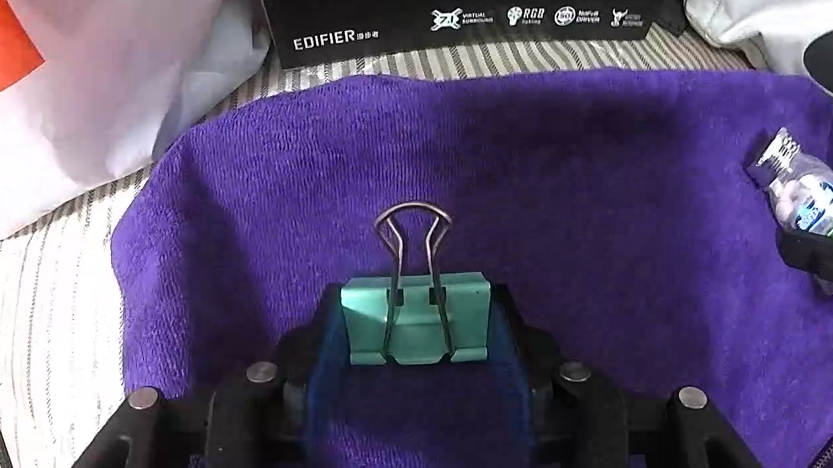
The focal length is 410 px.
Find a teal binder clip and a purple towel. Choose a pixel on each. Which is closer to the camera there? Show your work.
Teal binder clip: at (398, 318), depth: about 10.9 cm
Purple towel: at (601, 193), depth: about 14.5 cm
Compare the depths: 10.9 < 14.5
Answer: teal binder clip
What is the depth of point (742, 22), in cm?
16.7
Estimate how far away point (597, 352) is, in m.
0.117
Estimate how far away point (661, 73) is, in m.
0.138
